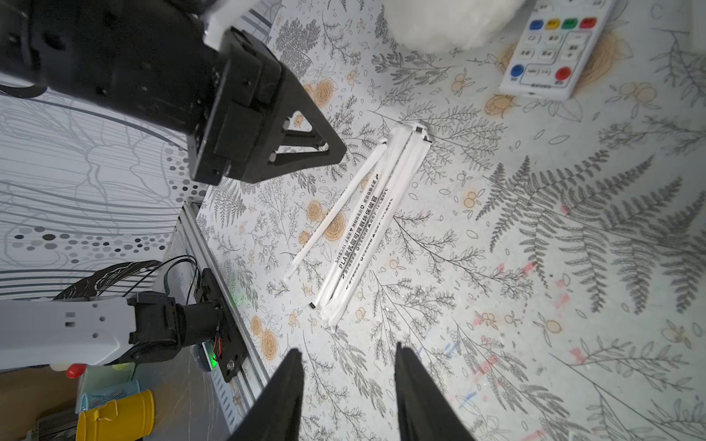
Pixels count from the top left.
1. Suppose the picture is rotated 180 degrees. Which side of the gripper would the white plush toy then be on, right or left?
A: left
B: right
A: left
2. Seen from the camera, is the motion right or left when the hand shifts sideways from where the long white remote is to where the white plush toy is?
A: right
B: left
B: left
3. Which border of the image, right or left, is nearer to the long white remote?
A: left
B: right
B: right
